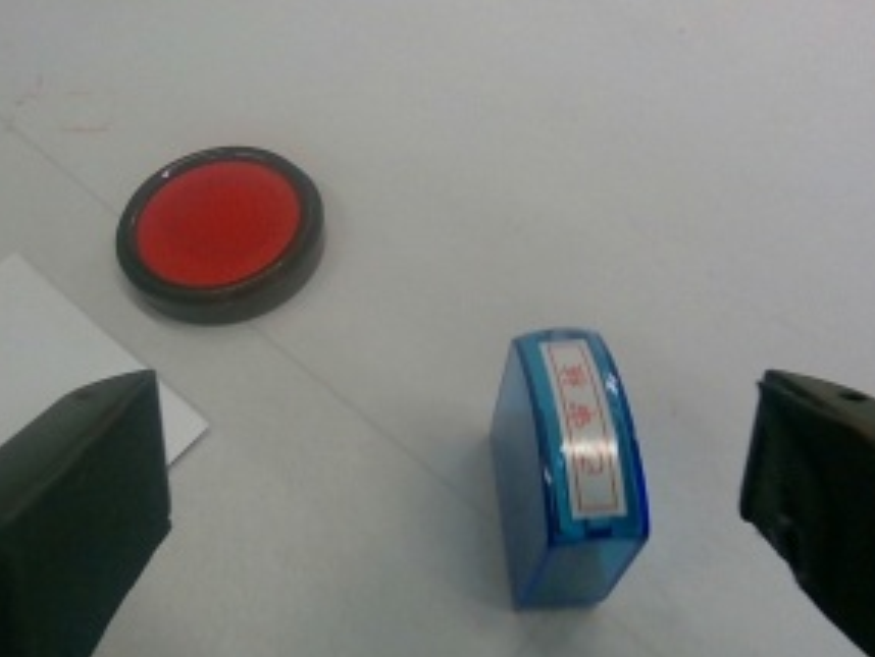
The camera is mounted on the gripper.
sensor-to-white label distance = 12.7 cm
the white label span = 3.6 cm
